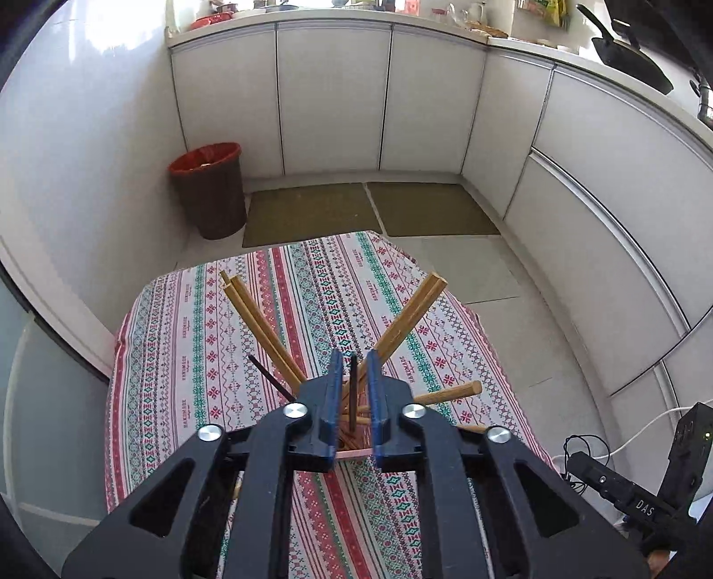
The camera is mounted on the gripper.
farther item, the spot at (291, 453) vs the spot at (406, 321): the spot at (406, 321)
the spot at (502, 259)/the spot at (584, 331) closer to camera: the spot at (584, 331)
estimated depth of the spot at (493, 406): 318 mm
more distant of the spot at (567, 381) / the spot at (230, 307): the spot at (567, 381)
